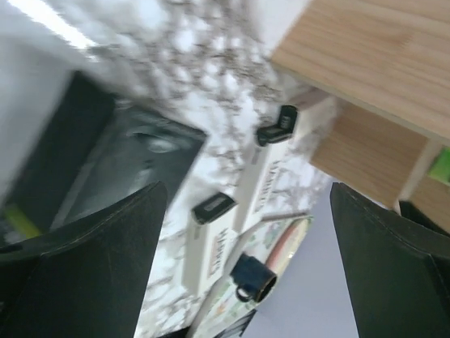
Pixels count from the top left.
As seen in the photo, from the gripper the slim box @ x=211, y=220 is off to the left.
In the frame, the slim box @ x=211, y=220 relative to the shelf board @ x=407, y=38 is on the left.
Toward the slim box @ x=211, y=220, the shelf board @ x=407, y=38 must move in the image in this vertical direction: down.
